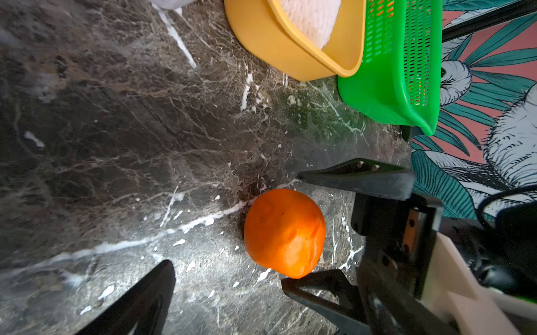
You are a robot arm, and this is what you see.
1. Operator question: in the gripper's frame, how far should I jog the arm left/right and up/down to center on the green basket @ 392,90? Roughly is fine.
Aligning the claw with the green basket @ 392,90 in the tool frame takes 6 inches to the right and 2 inches up.
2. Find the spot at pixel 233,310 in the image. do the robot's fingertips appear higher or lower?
The robot's fingertips are higher in the image.
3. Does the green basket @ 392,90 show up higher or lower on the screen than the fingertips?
The green basket @ 392,90 is higher in the photo.
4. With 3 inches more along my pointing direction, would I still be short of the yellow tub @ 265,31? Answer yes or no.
yes
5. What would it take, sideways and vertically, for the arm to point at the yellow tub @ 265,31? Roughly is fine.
Slide 0 inches to the right and 4 inches up.
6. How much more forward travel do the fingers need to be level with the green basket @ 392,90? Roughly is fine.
Around 7 inches forward.
